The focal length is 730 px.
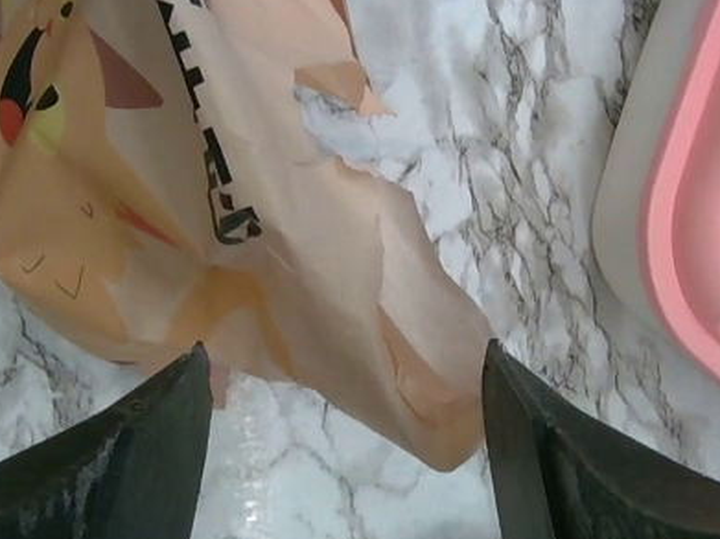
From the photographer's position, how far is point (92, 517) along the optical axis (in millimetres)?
85

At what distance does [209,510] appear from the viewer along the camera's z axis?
12.86 inches

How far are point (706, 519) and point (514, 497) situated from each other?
0.051m

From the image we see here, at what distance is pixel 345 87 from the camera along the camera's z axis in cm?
19.4

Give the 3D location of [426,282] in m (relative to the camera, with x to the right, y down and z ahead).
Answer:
(0.015, 0.003, 0.164)

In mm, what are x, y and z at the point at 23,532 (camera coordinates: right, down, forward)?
(-32, 25, 70)

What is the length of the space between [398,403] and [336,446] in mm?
196

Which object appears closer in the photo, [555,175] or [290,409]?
[290,409]

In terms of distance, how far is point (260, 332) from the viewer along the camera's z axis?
195mm

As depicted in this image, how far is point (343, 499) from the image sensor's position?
347mm

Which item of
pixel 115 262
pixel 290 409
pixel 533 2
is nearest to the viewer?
pixel 115 262

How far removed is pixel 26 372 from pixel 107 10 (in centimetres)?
18.5

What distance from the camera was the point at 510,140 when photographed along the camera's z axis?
0.377 meters

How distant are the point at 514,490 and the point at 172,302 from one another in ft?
0.404

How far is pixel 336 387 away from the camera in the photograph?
167mm

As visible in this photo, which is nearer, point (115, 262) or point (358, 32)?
point (115, 262)

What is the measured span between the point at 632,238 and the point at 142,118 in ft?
0.774

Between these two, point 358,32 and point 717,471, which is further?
point 717,471

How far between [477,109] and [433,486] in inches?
7.60

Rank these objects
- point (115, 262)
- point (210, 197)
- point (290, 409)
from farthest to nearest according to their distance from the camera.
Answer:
point (290, 409) → point (115, 262) → point (210, 197)

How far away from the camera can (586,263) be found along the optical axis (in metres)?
0.391

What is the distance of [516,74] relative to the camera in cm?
37.8

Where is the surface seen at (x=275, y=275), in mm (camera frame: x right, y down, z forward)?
(-18, 1, 155)
